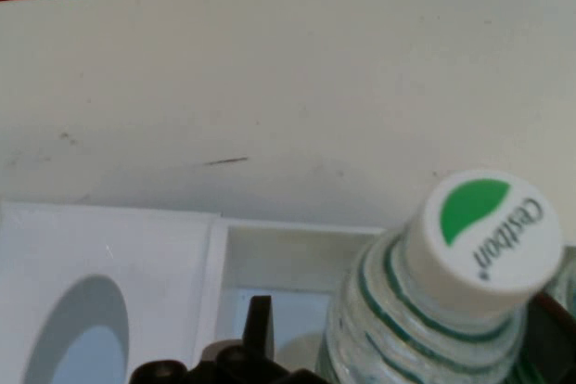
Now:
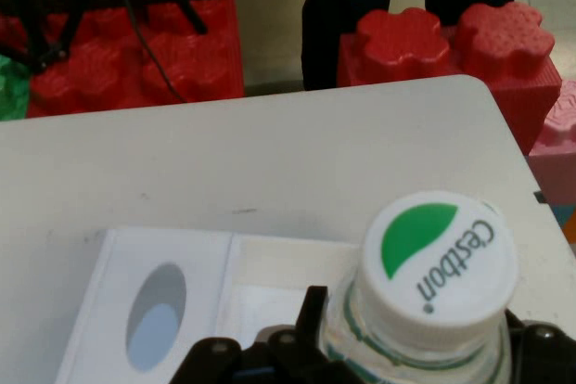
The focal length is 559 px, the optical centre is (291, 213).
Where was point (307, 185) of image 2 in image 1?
[324, 118]
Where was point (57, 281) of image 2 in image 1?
out of view
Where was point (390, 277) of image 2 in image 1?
moved
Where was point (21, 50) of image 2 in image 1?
out of view
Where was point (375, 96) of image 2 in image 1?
out of view
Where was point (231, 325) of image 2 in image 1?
hidden
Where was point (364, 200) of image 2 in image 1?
[414, 141]
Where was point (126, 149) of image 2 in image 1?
[38, 62]
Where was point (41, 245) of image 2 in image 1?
out of view
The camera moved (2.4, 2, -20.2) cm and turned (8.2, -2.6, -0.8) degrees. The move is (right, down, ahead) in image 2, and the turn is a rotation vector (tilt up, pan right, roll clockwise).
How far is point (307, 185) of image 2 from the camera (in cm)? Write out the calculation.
In image 1: (324, 118)
Lens distortion: small
With the camera's turn undone = (324, 118) rotated by (-8.2, 2.6, 0.8) degrees = (350, 199)
Shift in x = 350 - 307 = 43 px
Pixels from centre = 350 - 291 = 59 px
Depth = (focal length · move right - pixels from centre · move ahead) / shift = (559 · 2.4 - 59 · (-20.2)) / 43 = (1341.6 - (-1191.8)) / 43 = 2533.4 / 43 = 58.9 cm
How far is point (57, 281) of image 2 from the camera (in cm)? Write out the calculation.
In image 1: out of view, so can't triangulate
Depth ≈ 52.1 cm
